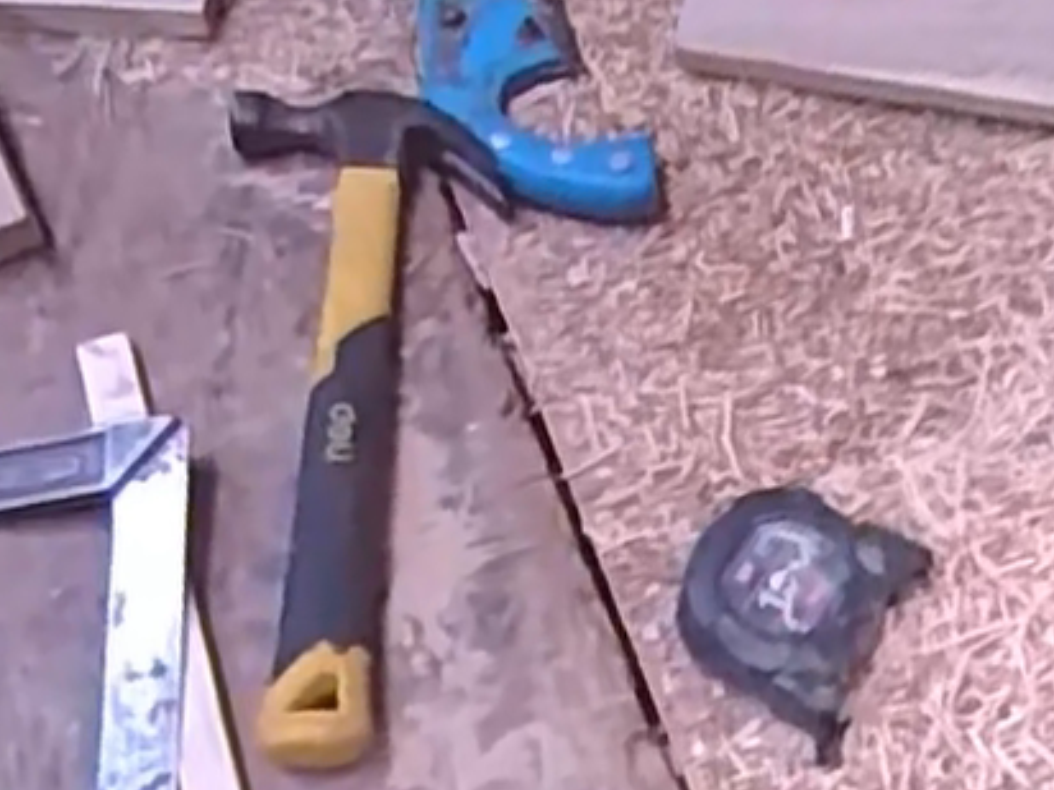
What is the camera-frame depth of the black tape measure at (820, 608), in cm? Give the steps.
Opposite edges: (927, 548), (819, 763)
True size across the line of sight ≈ 9.5 cm
Size in the image = √((927 − 819)² + (763 − 548)²) = 241 px
Focal length ≈ 1570 px
Distance from the camera = focal length × true size / size in the image = 1570 × 9.5 / 241 = 61.9 cm
